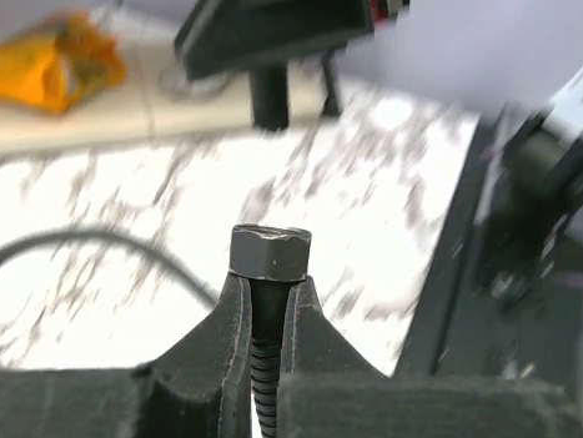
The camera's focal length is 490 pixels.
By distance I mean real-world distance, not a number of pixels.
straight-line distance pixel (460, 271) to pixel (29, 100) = 53.3 centimetres
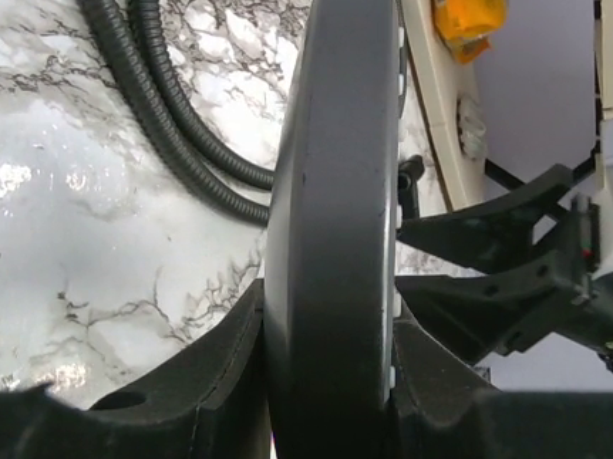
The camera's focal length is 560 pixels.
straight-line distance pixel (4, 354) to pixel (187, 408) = 16.9 centimetres
